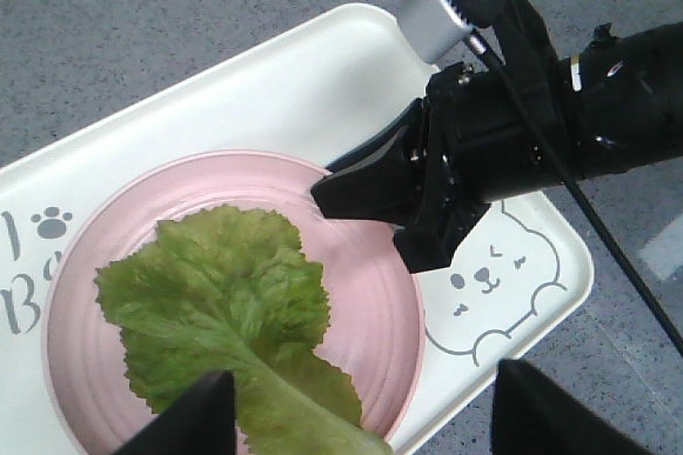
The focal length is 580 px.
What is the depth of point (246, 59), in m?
0.392
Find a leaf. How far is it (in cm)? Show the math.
Pixel: (225, 294)
Edge pixels: (135, 392), (328, 319)
Span in pixels = sqrt((328 - 135)**2 + (392 - 319)**2) = 206 px
Physical span ~ 11.2 cm
Distance from the camera = focal length * physical span / span in pixels = 580 * 11.2 / 206 = 31.5 cm
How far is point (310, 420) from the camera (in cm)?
30.2
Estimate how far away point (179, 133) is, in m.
0.370
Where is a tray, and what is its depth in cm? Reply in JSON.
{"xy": [300, 96], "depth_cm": 39.7}
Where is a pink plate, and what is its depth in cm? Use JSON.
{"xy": [376, 334], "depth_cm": 35.6}
